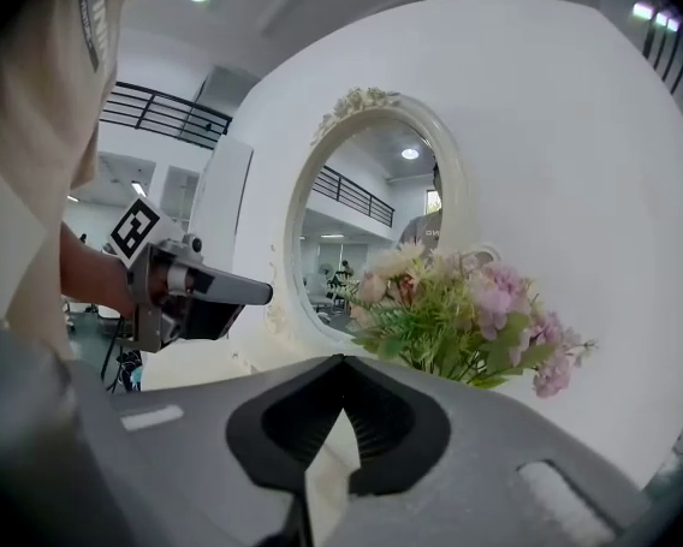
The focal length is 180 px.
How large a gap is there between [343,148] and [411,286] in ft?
1.645

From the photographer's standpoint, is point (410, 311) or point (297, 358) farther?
point (297, 358)

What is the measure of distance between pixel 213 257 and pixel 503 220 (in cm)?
132.4

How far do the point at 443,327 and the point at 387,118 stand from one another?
46.0 centimetres

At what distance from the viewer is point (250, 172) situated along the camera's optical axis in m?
1.033

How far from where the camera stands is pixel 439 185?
27.5cm

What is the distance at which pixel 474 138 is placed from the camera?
216 mm

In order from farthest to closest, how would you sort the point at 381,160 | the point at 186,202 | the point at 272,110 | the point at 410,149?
the point at 186,202, the point at 272,110, the point at 381,160, the point at 410,149

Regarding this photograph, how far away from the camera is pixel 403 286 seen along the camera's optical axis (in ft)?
0.555

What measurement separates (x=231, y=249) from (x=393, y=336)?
123.4 cm

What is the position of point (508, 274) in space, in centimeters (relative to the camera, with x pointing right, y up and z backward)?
(15.7, -0.2, -13.5)

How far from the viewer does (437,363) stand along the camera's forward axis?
0.167 m

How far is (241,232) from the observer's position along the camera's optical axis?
1022 mm

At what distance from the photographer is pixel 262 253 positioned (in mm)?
755

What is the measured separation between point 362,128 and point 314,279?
45.4 centimetres

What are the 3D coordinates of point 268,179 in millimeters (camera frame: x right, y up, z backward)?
(-356, 457, -794)

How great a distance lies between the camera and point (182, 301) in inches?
6.49

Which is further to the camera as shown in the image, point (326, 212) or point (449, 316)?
point (326, 212)

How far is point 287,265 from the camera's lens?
0.554m

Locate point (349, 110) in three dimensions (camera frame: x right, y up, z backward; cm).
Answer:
(1.9, 43.1, -38.0)

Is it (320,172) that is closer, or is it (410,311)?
(410,311)

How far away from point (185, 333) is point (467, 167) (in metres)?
0.445

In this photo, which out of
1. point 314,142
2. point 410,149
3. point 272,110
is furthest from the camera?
point 272,110
